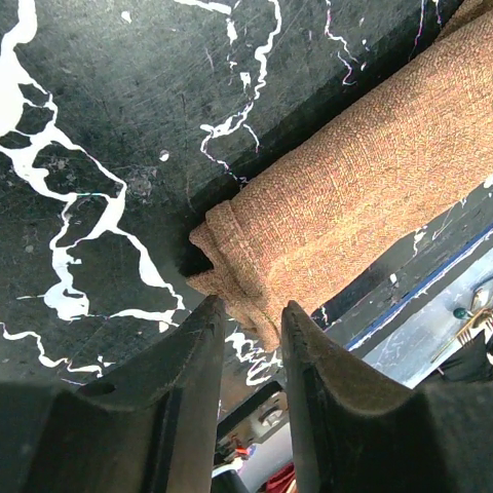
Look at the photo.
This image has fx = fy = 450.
Prompt: gripper pushed 8 centimeters where it points... still short of the cloth at 440,125? True or false?
Response: false

Prompt: Tell me whether the cloth at 440,125 sits left of the fingers. True or false?
Response: false

